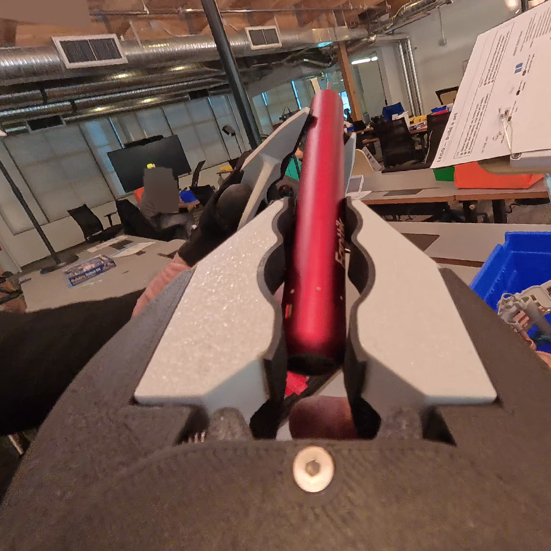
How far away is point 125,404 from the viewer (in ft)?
0.226

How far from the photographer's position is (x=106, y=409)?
0.225 ft

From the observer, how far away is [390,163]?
4355 millimetres

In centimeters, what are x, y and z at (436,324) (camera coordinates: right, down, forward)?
(3.8, 1.1, 7.6)

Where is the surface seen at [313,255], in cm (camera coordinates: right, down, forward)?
(1.4, -0.7, 11.2)

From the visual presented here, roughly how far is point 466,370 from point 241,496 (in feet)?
0.152

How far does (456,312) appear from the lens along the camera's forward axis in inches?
3.04

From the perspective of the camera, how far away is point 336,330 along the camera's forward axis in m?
0.101

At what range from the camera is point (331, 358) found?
0.100m

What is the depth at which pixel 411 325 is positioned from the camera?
76mm

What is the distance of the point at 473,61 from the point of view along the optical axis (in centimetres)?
51.6

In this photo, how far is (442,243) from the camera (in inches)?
25.01

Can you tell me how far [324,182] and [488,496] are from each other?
111mm

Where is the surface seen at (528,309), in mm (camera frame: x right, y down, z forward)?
(221, 29, 273)

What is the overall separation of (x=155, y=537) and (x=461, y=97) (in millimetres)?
663

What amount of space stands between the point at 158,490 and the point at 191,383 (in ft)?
0.063

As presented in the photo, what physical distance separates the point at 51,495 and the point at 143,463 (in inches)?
0.56
